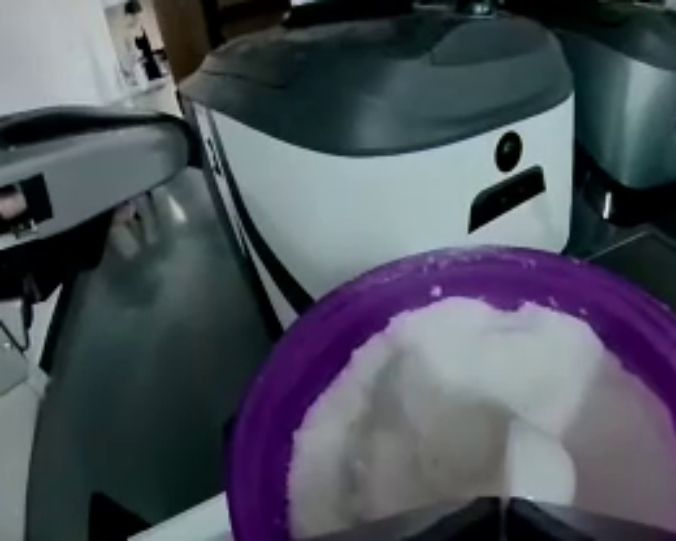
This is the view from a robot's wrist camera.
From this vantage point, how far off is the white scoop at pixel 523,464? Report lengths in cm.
About 10.5 cm
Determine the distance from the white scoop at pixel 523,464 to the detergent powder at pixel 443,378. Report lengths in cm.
About 5.0 cm
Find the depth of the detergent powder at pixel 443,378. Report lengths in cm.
About 14.9 cm
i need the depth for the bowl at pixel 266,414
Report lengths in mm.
About 143 mm
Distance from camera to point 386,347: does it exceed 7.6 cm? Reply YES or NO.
YES
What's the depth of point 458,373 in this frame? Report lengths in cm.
About 14.8 cm
